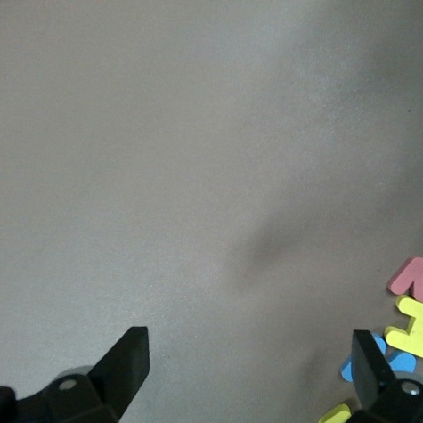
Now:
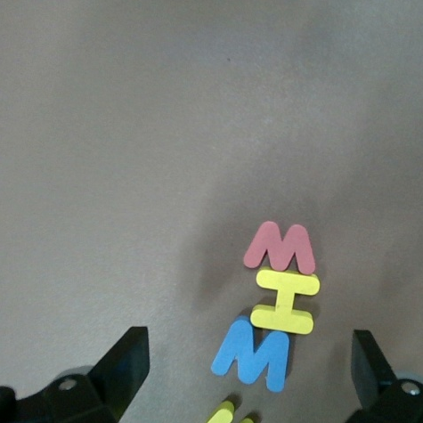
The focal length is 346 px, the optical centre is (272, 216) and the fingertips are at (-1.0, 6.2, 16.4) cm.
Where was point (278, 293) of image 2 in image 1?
[415, 320]
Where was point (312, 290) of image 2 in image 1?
out of view
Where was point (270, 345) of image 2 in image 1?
[398, 363]
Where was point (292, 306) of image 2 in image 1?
out of view
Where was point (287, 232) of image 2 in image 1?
out of view
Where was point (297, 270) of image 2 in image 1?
out of view
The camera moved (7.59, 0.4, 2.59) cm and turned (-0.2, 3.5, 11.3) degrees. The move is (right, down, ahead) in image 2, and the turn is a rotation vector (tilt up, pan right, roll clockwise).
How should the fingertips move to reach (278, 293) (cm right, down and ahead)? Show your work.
Match in image 1: (415, 320)
Lens distortion: small
With the camera's turn undone = (415, 320) rotated by (0.2, -3.5, -11.3) degrees = (408, 289)
Shift in x = 408 − 278 = 130 px
Pixels from centre = 408 − 272 = 136 px
Depth = (focal length × move right − pixels from centre × move ahead) / shift = (346 × 7.59 − 136 × 2.59) / 130 = (2626.14 − 352.24) / 130 = 2273.9 / 130 = 17.5 cm
Right of the camera = (x − centre x) × depth / focal length = (278 − 272) × 17.5 / 346 = 0.3 cm
Down from the camera = (y − centre y) × depth / focal length = (293 − 216) × 17.5 / 346 = 3.9 cm
From the fingertips = (right, down, depth) − fingertips = (0.3, 3.9, 17.5) − (-1.0, 6.2, 16.4) = (1.3, -2.3, 1.1) cm
Would closing now pinch that exact spot? no
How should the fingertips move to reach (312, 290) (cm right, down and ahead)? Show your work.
Match in image 1: out of view, so can't triangulate
Depth ≈ 17.1 cm
Right of the camera = (x − centre x) × depth / focal length = (312 − 272) × 17.1 / 346 = 2.0 cm
Down from the camera = (y − centre y) × depth / focal length = (290 − 216) × 17.1 / 346 = 3.7 cm
From the fingertips = (right, down, depth) − fingertips = (2.0, 3.7, 17.1) − (-1.0, 6.2, 16.4) = (3.0, -2.5, 0.7) cm
Would closing now pinch that exact spot? no
